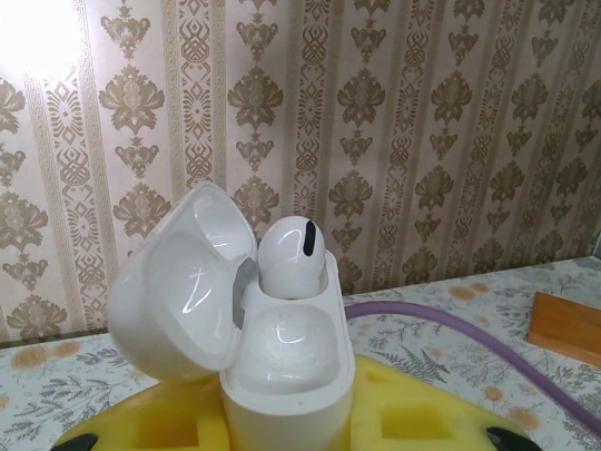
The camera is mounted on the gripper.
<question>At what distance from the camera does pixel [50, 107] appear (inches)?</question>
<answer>17.7 inches</answer>
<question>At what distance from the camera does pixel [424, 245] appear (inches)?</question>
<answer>28.1 inches</answer>
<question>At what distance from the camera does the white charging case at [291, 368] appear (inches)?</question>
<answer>2.6 inches</answer>
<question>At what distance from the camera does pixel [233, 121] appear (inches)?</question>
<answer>20.6 inches</answer>
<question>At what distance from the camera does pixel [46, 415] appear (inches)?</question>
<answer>17.2 inches</answer>
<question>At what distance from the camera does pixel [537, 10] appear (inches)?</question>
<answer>23.7 inches</answer>
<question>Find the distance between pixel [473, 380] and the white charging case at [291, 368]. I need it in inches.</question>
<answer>21.0 inches</answer>
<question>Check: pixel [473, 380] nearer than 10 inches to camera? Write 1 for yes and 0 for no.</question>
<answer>0</answer>
